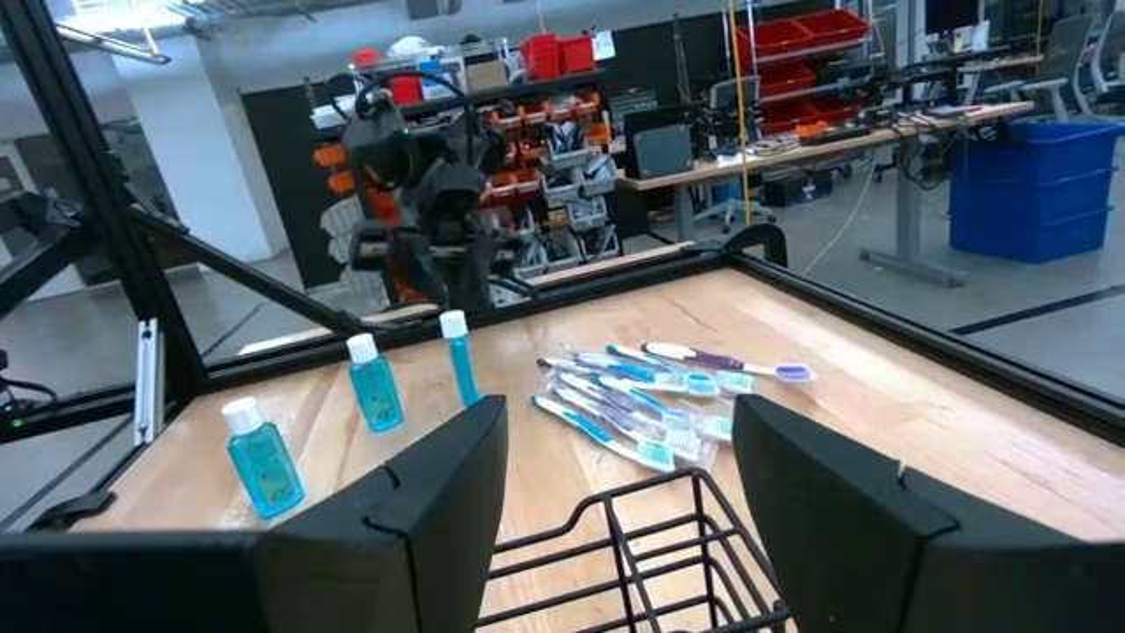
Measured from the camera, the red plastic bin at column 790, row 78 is 186.5 inches away.
